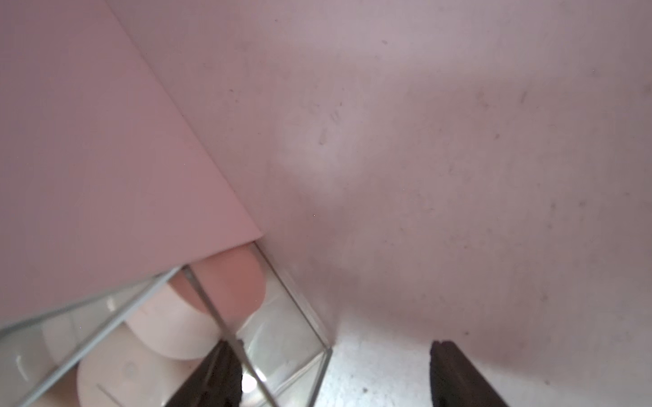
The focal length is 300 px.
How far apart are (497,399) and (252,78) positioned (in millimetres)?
129

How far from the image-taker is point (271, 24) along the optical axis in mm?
124

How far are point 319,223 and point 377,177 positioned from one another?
0.029m

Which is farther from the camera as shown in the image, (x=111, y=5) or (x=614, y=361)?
(x=111, y=5)

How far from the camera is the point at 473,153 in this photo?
108 millimetres

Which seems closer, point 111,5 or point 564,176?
point 564,176

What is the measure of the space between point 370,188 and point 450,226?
0.033 meters

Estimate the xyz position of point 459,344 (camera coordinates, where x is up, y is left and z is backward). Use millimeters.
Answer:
(-49, -50, -111)

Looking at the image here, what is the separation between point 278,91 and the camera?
12.4 cm

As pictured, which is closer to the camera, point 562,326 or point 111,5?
point 562,326

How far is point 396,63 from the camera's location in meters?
0.113

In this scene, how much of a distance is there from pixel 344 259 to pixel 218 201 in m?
0.053

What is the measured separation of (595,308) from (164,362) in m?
0.151

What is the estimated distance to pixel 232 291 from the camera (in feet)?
0.336

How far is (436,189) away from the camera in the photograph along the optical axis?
0.111m

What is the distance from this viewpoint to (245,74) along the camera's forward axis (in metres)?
0.128

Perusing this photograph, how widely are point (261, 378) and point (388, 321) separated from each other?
5.8 cm

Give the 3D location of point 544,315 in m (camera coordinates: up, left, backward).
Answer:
(-0.037, -0.078, -0.104)

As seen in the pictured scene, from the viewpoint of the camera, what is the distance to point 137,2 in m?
0.139

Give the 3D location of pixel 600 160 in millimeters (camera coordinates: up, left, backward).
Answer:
(14, -95, -98)

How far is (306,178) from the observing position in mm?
123
